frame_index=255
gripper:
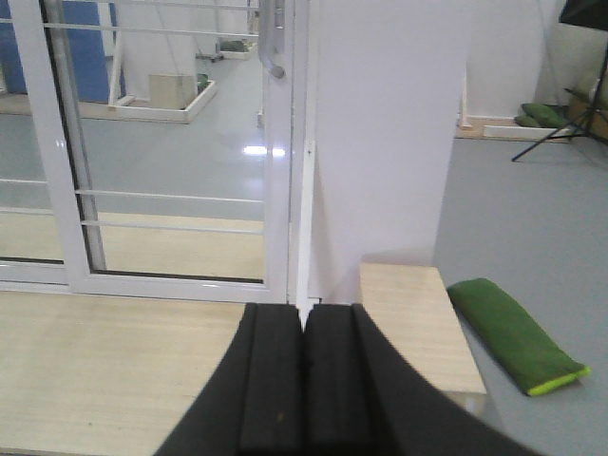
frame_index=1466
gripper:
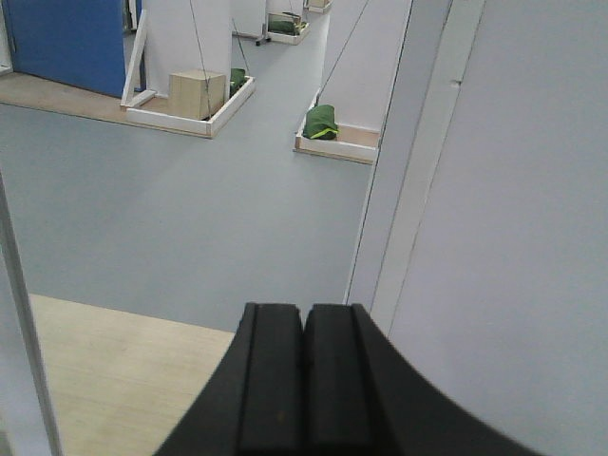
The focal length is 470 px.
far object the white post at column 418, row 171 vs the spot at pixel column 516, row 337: spot at pixel column 516, row 337
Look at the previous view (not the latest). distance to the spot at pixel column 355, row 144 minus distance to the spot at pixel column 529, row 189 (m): -1.29
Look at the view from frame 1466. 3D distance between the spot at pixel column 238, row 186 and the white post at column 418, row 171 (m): 1.93
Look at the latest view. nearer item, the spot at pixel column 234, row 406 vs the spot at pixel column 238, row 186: spot at pixel column 234, row 406
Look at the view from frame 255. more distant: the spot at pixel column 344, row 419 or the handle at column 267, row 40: handle at column 267, row 40
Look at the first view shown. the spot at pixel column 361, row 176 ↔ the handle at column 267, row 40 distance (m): 0.46
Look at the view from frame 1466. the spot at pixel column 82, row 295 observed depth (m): 1.60
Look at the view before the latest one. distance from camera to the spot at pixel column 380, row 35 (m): 1.23
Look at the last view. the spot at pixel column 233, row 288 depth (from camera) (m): 1.70
